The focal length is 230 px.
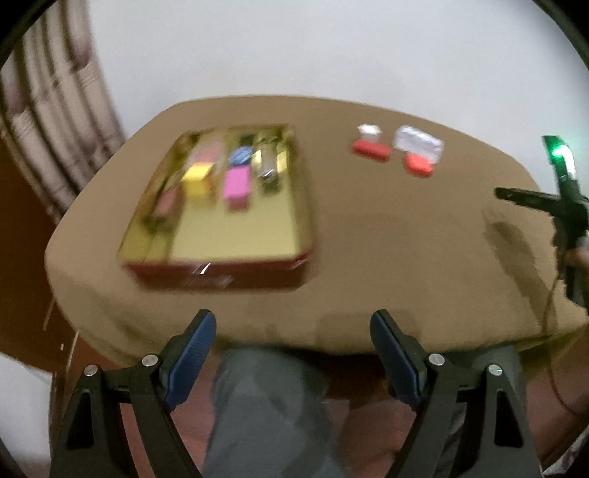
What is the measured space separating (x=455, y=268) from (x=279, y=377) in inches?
9.46

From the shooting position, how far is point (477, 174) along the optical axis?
0.381 metres

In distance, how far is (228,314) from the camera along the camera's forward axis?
0.664ft

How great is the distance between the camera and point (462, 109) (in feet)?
1.547

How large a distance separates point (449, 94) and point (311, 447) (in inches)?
31.67

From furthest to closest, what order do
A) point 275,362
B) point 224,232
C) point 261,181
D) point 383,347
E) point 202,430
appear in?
point 202,430, point 261,181, point 224,232, point 275,362, point 383,347

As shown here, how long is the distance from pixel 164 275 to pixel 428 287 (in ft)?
0.890

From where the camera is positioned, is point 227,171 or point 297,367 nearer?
point 297,367

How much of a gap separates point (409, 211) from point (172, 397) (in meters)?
0.319

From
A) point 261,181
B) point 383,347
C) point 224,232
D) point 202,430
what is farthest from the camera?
point 202,430

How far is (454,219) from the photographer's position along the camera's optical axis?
0.936ft

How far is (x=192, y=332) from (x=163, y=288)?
6.23 inches

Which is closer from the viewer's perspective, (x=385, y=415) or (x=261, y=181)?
(x=261, y=181)

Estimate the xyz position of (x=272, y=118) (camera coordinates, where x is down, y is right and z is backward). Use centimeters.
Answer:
(-26.6, -4.9, -45.9)

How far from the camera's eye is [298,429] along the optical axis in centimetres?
15.4

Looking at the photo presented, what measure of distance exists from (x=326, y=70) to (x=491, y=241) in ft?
1.817

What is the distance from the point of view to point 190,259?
233mm

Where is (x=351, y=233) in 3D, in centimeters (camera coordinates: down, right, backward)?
(-0.6, 6.5, -26.2)

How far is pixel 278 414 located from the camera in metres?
0.165

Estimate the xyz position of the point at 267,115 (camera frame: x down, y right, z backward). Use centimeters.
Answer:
(-28.3, -6.2, -47.1)

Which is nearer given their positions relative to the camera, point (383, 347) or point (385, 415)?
point (383, 347)

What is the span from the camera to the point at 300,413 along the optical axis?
0.171 m

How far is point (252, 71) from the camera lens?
515 millimetres
